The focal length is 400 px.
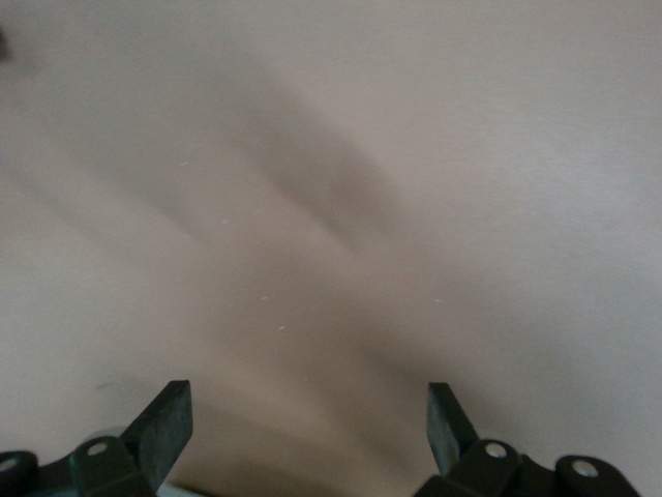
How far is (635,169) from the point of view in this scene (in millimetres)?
213

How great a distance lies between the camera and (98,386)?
33.5 cm

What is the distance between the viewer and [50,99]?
241mm

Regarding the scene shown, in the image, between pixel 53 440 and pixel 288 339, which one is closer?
pixel 288 339

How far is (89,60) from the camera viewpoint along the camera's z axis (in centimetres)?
22.9

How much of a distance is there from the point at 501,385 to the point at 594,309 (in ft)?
0.263

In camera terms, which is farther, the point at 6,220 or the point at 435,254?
the point at 6,220

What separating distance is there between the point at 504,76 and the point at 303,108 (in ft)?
0.349

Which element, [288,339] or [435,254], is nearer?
[435,254]

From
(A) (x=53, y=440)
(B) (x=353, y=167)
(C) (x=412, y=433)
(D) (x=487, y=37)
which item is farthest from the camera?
(A) (x=53, y=440)

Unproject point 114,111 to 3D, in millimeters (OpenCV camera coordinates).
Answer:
(-132, -85, 239)

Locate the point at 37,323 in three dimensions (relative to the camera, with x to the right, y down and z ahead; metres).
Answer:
(-0.236, 0.056, 0.316)

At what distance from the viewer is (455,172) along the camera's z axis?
226mm

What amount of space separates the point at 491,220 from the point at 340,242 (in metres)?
0.091

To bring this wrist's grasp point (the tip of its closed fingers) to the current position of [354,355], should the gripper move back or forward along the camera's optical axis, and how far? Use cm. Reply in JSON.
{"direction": "forward", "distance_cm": 12.3}

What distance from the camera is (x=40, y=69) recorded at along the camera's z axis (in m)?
0.234

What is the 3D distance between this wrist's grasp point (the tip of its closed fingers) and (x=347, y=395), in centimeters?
14.7

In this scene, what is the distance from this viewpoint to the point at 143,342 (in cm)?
30.8

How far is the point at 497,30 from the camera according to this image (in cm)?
19.6

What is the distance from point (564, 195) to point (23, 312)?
1.288ft

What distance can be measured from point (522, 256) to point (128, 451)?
22.1 cm

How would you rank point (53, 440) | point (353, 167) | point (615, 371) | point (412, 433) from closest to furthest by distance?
1. point (353, 167)
2. point (615, 371)
3. point (412, 433)
4. point (53, 440)

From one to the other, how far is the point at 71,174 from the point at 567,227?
1.015 ft

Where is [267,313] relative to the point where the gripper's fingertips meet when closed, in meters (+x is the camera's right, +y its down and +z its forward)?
(-0.037, -0.020, 0.118)

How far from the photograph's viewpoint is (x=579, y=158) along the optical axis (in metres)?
0.215

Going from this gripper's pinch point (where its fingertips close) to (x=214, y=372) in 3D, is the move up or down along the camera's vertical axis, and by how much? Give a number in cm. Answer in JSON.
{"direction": "down", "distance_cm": 3.1}

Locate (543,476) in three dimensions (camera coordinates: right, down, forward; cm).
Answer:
(5.3, 5.7, 10.1)
